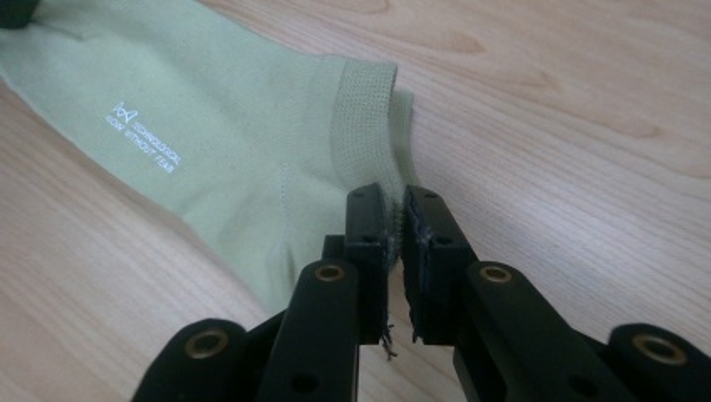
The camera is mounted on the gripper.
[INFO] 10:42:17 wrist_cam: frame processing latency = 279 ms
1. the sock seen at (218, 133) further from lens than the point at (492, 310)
yep
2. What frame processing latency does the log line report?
The log line reports a frame processing latency of 279 ms.
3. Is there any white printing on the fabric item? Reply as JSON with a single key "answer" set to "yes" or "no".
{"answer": "yes"}
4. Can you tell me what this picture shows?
A black two-fingered gripper is at the cuff of a pale green sock lying on a light wood-grain surface.
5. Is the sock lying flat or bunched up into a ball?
The sock is lying flat.
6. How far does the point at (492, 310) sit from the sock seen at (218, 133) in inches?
The sock seen at (218, 133) and the point at (492, 310) are 5.7 inches apart.
